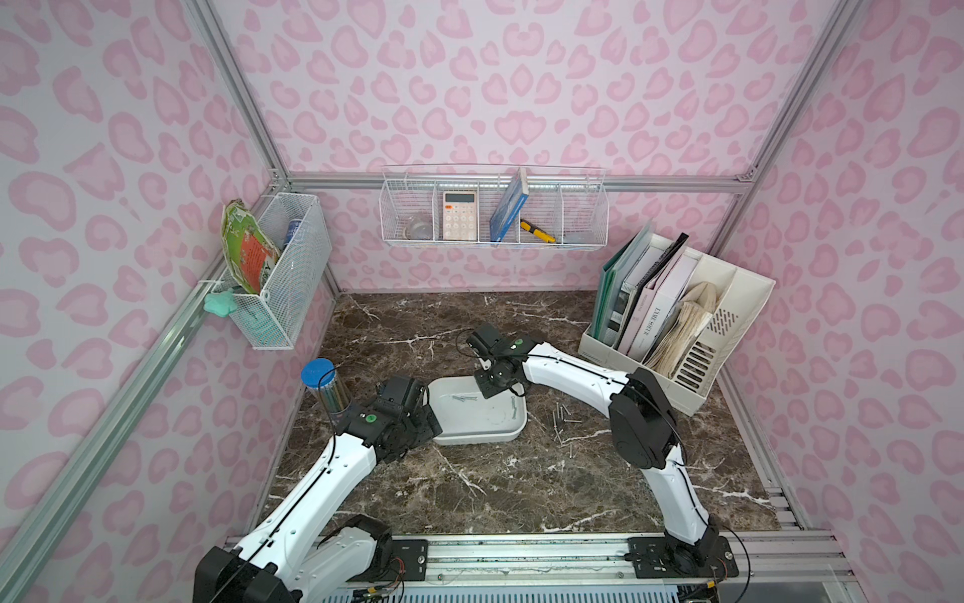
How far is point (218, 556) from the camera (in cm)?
40.0
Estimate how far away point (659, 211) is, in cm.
106.6
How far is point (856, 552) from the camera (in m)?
0.726
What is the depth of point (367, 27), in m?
0.749
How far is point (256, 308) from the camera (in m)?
0.722
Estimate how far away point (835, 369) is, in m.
0.773
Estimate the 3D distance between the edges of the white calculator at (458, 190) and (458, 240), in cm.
13.1
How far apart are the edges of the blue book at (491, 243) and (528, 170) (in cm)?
19.8
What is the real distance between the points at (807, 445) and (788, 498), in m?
0.130
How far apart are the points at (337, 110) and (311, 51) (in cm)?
11.6
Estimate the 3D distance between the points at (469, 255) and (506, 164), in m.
0.314
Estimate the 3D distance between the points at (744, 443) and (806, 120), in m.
0.745
